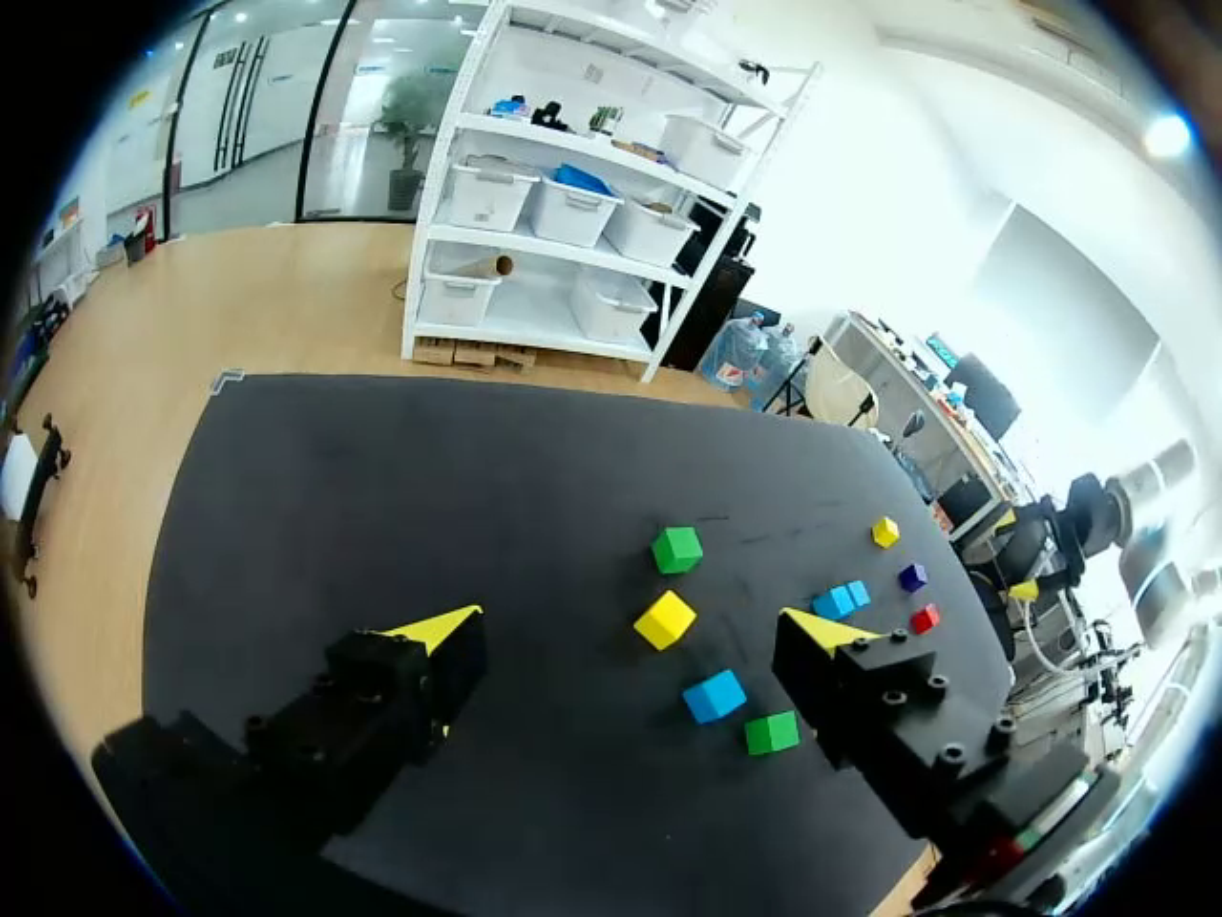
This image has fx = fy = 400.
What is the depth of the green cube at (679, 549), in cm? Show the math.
True span ≈ 3.9 cm
Edges: (655, 555), (700, 544)
Span in the image = √((700 - 655)² + (555 - 544)²) = 46 px
Depth = focal length × true span / span in the image = 400 × 3.9 / 46 = 33.9 cm
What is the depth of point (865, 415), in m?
1.455
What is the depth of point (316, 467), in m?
0.258
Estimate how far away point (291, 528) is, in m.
0.218
